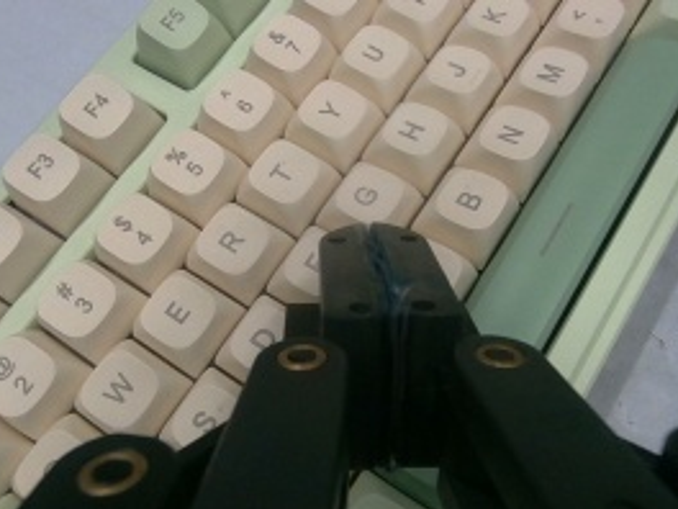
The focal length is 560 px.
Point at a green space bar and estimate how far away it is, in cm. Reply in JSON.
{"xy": [553, 242], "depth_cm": 11.2}
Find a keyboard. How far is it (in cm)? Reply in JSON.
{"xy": [504, 124], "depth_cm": 12.2}
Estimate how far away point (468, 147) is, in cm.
12.3
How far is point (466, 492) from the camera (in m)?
0.08
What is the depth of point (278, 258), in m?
0.12
